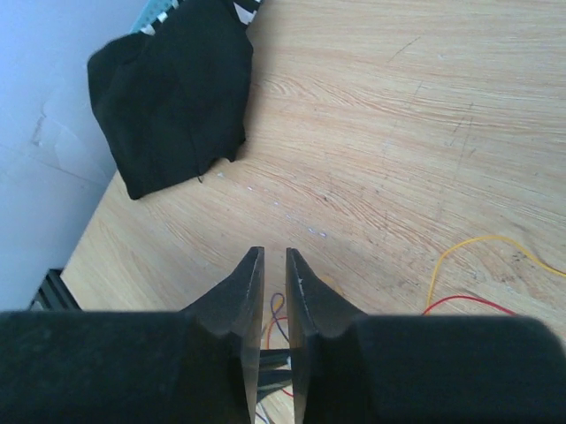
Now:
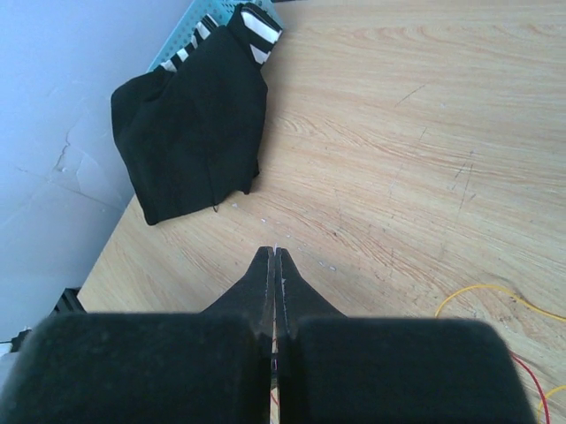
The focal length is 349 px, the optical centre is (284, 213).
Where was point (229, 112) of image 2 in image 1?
[212, 75]
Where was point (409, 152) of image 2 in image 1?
[404, 108]
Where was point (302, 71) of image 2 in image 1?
[289, 31]
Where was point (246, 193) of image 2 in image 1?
[231, 160]
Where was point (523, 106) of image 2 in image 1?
[528, 51]
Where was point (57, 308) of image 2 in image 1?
[40, 290]
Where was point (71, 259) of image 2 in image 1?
[53, 238]
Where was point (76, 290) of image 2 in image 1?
[59, 270]
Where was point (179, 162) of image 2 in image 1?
[160, 131]
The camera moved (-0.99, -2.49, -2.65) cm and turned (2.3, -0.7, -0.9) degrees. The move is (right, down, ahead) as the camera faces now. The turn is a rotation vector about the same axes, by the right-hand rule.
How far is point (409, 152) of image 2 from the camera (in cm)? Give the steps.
In image 1: (404, 108)
Lens distortion: small
With the camera's turn undone = (404, 108) rotated by (-2.3, 0.7, 0.9) degrees = (409, 125)
Parallax in y = 125 - 152 = -27 px
Pixels from centre = 125 - 213 = -88 px
Depth = (focal length × move down - pixels from centre × move ahead) / parallax = (349 × (-2.49) - (-88) × (-2.65)) / (-27) = (-869.01 - 233.2) / (-27) = -1102.21 / (-27) = 40.8 cm
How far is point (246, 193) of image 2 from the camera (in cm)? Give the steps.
In image 1: (231, 160)
Lens distortion: small
With the camera's turn undone = (231, 160) rotated by (-2.3, 0.7, 0.9) degrees = (236, 174)
Parallax in y = 174 - 193 = -19 px
Pixels from centre = 174 - 213 = -39 px
Depth = (focal length × move down - pixels from centre × move ahead) / parallax = (349 × (-2.49) - (-39) × (-2.65)) / (-19) = (-869.01 - 103.35) / (-19) = -972.36 / (-19) = 51.2 cm
